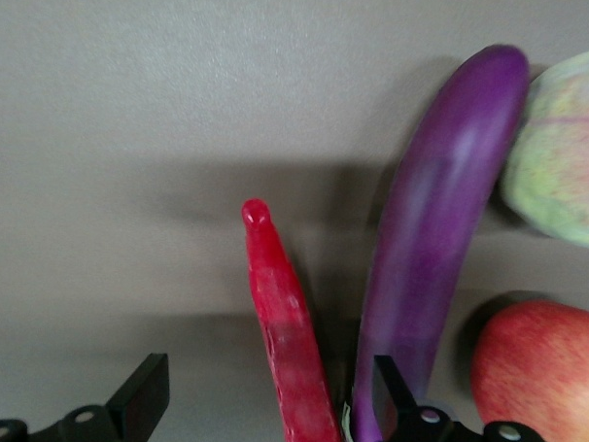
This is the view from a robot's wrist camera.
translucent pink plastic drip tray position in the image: not found
the surface at (34, 162) camera range: 0.173 m
camera depth of the chili: 0.182 m
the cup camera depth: no cup in this image
real distance the surface at (455, 231) to the surface at (582, 325): 0.073 m
